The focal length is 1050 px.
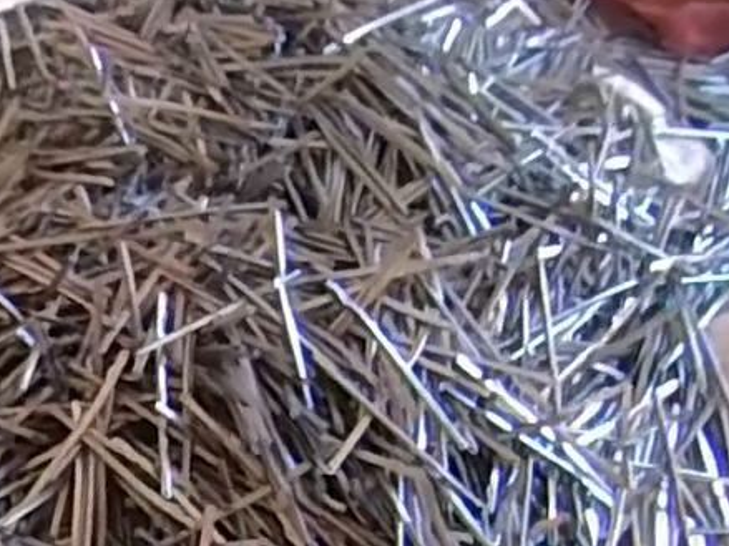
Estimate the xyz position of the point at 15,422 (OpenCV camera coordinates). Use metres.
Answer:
(-0.180, 0.077, 0.525)

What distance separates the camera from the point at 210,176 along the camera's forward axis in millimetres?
619

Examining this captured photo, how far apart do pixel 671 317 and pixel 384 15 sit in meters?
0.259

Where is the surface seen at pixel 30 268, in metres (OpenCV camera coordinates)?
(-0.185, -0.003, 0.569)

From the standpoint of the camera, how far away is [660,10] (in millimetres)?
906

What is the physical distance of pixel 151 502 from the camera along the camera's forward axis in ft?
1.616

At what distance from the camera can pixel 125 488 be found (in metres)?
0.501

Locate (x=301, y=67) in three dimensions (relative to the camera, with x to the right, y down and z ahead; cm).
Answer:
(-4.0, -12.5, 64.9)

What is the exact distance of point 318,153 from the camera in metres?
0.644

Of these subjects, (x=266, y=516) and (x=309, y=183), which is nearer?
(x=266, y=516)

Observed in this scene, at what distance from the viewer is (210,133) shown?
0.625 meters

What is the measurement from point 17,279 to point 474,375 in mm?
253

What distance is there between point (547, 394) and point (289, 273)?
14.4 cm

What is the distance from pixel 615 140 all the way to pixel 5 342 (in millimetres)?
432

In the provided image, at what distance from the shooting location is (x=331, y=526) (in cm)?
49.3

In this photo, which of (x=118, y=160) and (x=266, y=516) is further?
(x=118, y=160)

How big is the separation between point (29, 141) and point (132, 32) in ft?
0.321

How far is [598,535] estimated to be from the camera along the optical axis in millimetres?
511

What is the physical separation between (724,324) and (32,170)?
0.428 meters

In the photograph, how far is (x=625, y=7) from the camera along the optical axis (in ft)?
3.011
